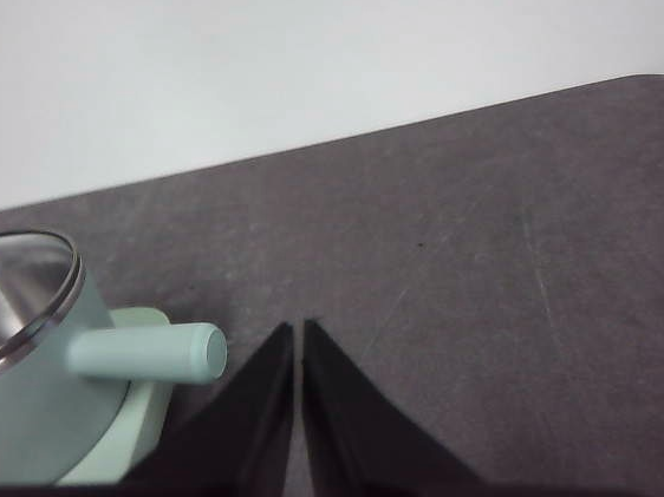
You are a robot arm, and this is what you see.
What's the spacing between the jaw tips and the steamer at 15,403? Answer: Estimated at 21.4 centimetres.
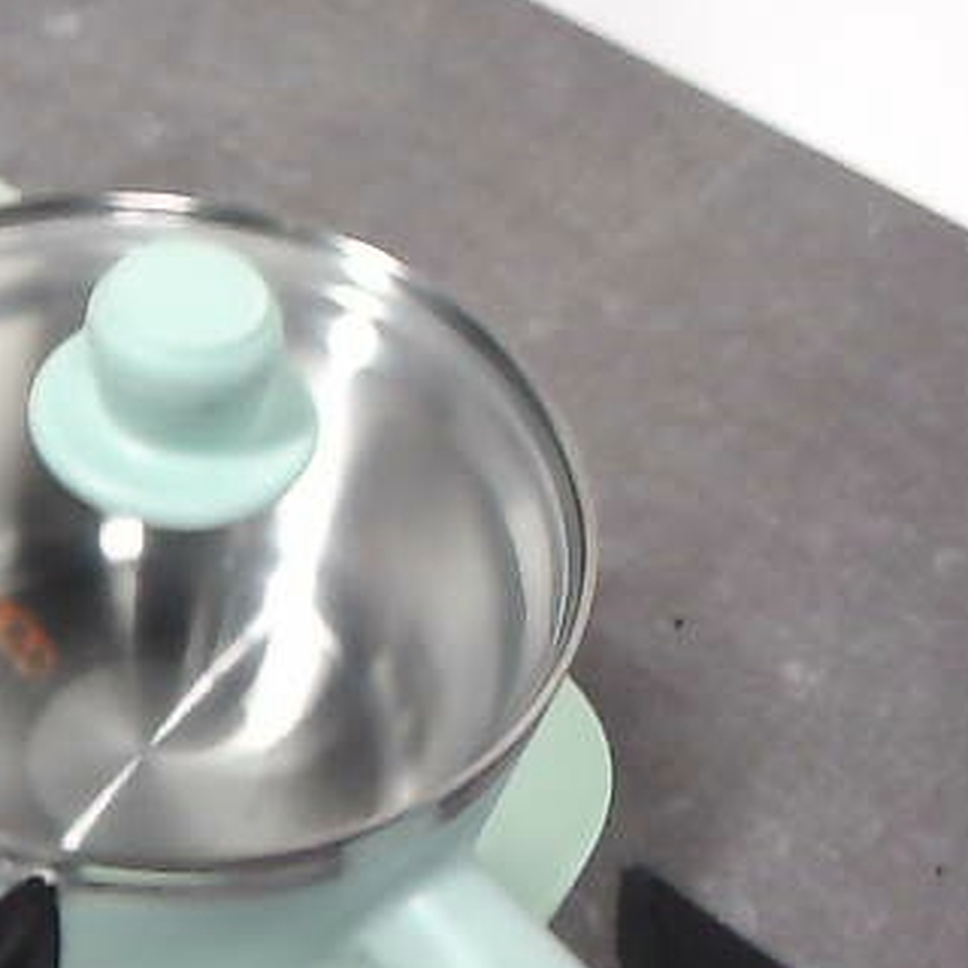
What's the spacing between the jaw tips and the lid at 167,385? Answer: Estimated at 11.0 centimetres.
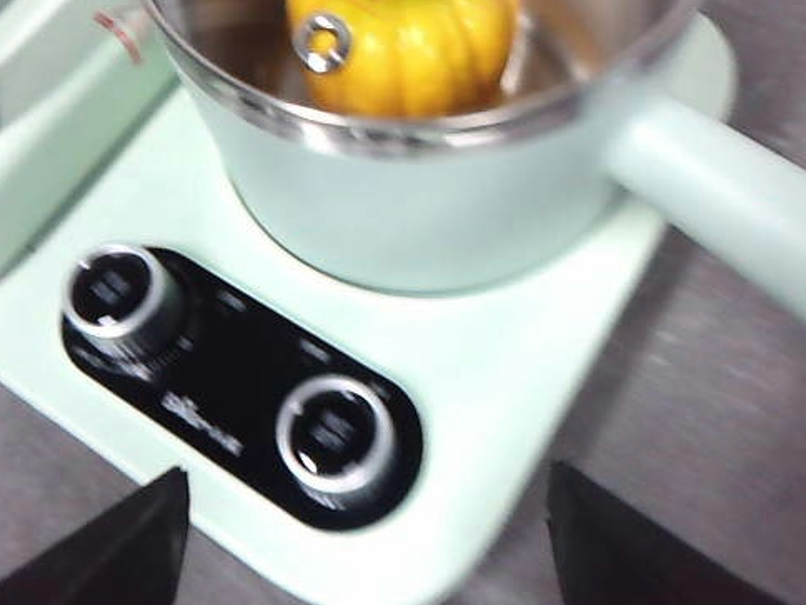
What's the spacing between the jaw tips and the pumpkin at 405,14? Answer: Estimated at 15.7 centimetres.
